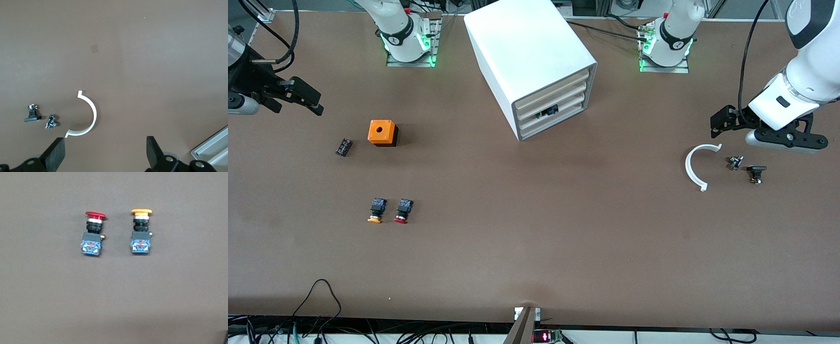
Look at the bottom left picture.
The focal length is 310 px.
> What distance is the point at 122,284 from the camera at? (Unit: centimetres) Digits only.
59.5
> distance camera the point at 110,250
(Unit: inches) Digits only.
23.5
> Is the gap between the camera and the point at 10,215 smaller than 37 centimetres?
No.
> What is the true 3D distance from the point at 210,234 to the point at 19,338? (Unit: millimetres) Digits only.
428
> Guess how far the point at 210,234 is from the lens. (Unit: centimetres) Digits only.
58.4
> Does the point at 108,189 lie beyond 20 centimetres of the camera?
Yes.
